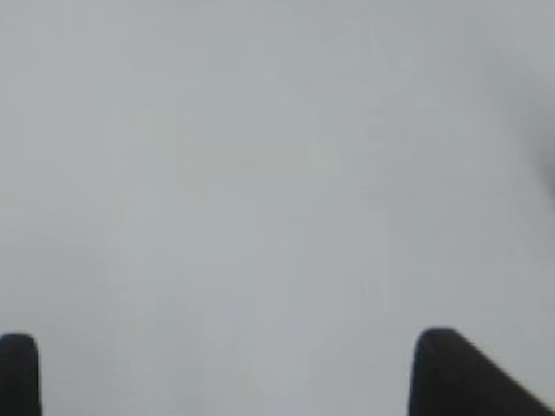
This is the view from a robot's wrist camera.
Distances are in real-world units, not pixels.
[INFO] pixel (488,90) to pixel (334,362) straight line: 20.7 cm
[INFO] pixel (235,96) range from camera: 45.7 cm
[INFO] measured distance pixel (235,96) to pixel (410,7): 14.5 cm
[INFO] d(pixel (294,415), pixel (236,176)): 13.8 cm
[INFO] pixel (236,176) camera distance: 41.2 cm
